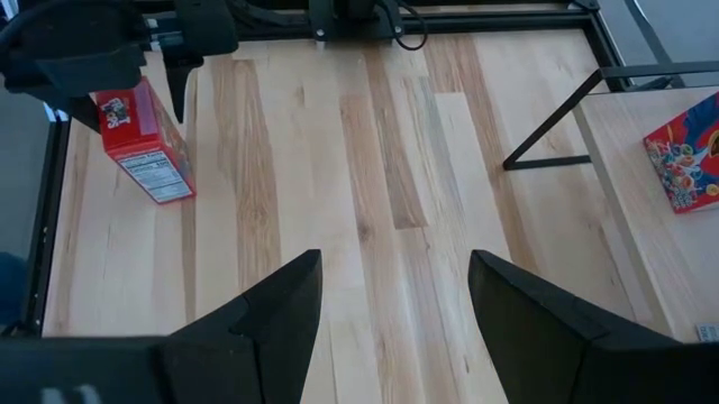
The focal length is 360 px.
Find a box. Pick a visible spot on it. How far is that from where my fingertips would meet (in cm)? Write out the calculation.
Where the fingertips would meet: at (398, 266), depth ≈ 10.9 cm
Box: at (682, 144), depth ≈ 28.8 cm
Ahead = object depth - fingertip depth = 28.8 - 10.9 = 17.9 cm
Right of the fingertips ≈ 24.5 cm
Down from the fingertips ≈ -6.7 cm
Straight-line distance = √(ahead² + right² + down²) = √(17.9² + 24.5² + (-6.7)²) = 31.1 cm
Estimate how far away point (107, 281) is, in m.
0.373
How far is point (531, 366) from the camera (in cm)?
7.3
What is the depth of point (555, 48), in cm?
55.6
